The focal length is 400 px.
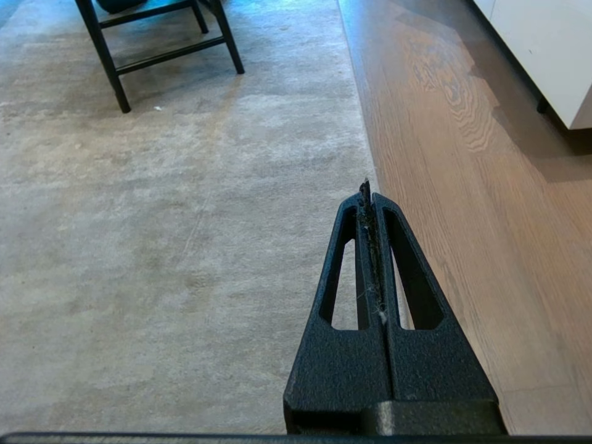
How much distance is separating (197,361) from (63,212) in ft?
1.92

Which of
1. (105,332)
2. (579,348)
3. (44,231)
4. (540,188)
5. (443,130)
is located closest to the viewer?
(579,348)

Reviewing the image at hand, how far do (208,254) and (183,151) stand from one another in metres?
0.39

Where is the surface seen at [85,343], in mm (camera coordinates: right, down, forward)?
(-425, 247, 835)

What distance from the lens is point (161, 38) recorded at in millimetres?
1636

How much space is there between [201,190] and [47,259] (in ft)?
1.27

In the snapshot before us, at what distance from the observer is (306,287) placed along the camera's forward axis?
852 millimetres

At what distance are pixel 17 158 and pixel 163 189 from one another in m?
0.50

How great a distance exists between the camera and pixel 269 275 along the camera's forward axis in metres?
0.88

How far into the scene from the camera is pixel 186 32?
5.433 feet

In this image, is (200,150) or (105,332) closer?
(105,332)

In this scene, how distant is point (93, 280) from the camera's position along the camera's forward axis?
93.0 cm

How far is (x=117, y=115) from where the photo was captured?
1.33 meters

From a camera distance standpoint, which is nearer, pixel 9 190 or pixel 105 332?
pixel 105 332

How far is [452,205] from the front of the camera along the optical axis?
0.95 metres

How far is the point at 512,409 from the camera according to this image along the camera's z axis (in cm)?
64.7

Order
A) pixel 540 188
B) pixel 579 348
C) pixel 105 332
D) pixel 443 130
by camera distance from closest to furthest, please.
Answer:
pixel 579 348 < pixel 105 332 < pixel 540 188 < pixel 443 130

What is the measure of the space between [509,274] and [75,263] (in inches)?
38.67

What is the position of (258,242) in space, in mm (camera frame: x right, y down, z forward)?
(-89, 47, 941)

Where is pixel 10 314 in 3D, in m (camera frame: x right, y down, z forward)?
(-0.612, 0.201, 0.902)

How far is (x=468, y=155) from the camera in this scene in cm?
104.9

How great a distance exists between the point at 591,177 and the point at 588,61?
29.8 centimetres

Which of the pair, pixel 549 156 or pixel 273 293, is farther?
pixel 549 156
